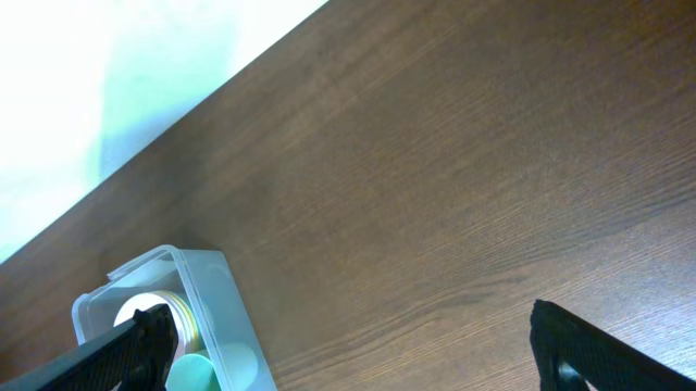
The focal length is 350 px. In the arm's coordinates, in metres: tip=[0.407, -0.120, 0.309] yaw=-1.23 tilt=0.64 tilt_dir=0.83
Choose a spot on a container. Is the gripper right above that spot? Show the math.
Container: at (185, 272)
Going straight down, the gripper lands at: (440, 260)
Offset right in the image ~ -0.270 m
Offset up in the image ~ -0.014 m
Image right, in the arm's axes = (cos(yaw), sin(yaw)) = (cos(-1.23), sin(-1.23)) = (0.334, -0.942)
Image up, in the arm's axes = (-sin(yaw), cos(yaw)) = (0.942, 0.334)
Move = offset right * image right + offset up * image up = -0.270 * (0.334, -0.942) + (-0.014) * (0.942, 0.334) = (-0.103, 0.250) m
Target = tip + move = (0.407, -0.120) + (-0.103, 0.250) = (0.304, 0.130) m
Length of the move = sqrt((-0.103)**2 + 0.250**2) = 0.270 m
Lined up (within 0.02 m)? 0.270 >= 0.02, so no
